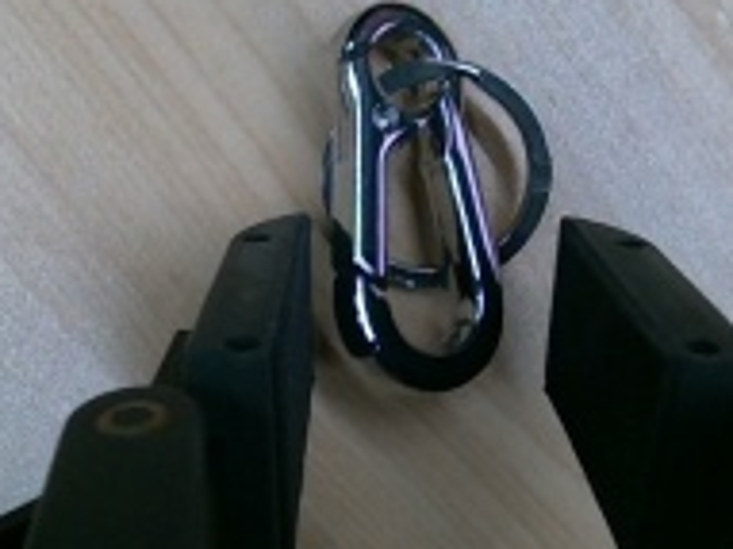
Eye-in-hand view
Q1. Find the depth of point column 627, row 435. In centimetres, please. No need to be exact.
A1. That's 8 cm.

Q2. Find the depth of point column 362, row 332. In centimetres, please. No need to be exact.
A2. That's 10 cm.

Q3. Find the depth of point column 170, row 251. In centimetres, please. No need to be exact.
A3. That's 11 cm.

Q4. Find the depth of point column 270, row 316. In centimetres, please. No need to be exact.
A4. That's 7 cm.

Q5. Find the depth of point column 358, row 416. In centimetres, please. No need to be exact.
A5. That's 11 cm.

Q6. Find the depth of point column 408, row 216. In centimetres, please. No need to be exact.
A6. That's 11 cm.

